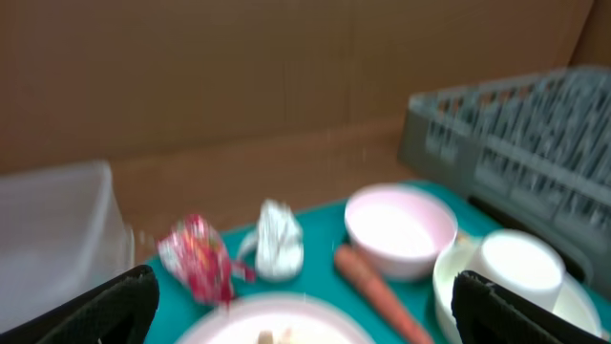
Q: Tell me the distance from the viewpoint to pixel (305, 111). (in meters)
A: 0.657 m
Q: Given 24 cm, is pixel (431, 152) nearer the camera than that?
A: No
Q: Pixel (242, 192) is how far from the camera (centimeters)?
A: 48.2 cm
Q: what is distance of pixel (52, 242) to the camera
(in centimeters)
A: 36.6 cm
